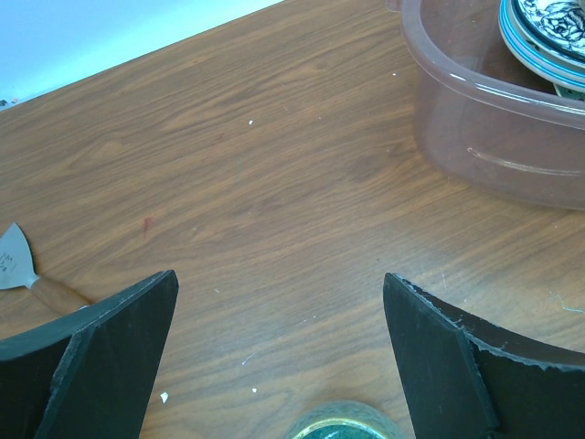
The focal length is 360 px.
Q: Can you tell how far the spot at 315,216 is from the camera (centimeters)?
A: It's 38.2 centimeters away.
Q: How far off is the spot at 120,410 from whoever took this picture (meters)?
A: I'd estimate 0.101 meters.
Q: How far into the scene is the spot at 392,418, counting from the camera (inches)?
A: It's about 11.6 inches away.
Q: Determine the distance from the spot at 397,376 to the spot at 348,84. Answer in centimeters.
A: It comes to 34.0 centimeters.
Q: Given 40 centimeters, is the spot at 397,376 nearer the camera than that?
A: yep
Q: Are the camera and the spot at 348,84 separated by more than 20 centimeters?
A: yep
